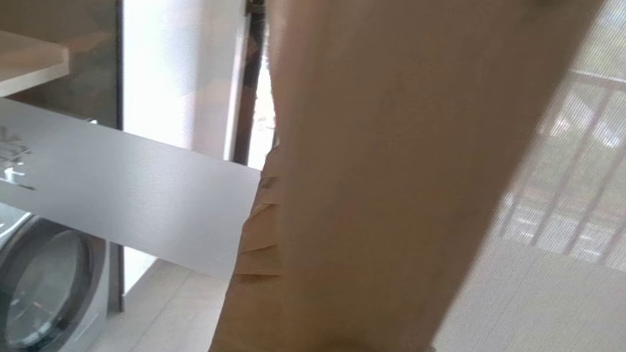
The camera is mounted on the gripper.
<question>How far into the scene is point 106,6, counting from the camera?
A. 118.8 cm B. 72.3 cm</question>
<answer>A</answer>
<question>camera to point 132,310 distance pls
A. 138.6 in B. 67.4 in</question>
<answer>B</answer>
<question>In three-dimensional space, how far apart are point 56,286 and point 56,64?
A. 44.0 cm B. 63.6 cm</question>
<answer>B</answer>
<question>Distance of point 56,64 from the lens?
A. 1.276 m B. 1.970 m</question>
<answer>A</answer>
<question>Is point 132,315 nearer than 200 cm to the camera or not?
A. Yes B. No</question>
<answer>A</answer>
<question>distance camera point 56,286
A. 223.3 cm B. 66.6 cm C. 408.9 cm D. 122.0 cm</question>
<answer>D</answer>
